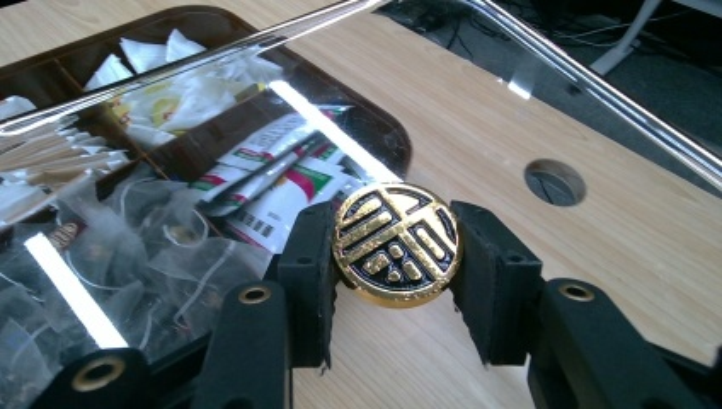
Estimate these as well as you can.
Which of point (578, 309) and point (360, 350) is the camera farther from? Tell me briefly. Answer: Of point (578, 309) and point (360, 350), the camera is farther from point (360, 350).
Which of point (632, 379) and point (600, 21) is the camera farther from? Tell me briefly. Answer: Of point (632, 379) and point (600, 21), the camera is farther from point (600, 21).
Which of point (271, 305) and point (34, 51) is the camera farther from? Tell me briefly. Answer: Of point (271, 305) and point (34, 51), the camera is farther from point (34, 51).
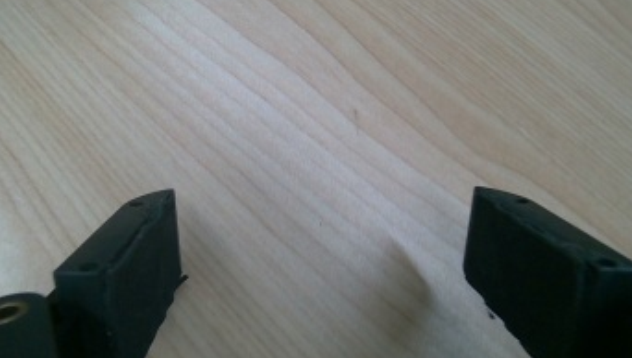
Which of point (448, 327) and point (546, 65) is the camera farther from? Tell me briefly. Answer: Of point (448, 327) and point (546, 65), the camera is farther from point (546, 65).
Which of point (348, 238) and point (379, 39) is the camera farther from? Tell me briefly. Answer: Of point (348, 238) and point (379, 39), the camera is farther from point (379, 39).
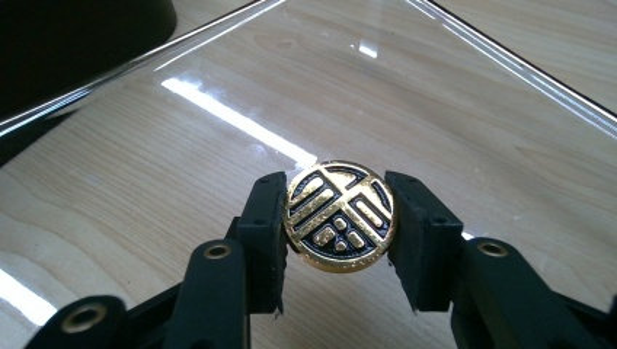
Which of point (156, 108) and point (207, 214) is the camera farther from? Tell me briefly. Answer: Of point (156, 108) and point (207, 214), the camera is farther from point (156, 108).
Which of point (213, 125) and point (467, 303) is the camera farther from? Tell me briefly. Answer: Of point (213, 125) and point (467, 303), the camera is farther from point (213, 125).
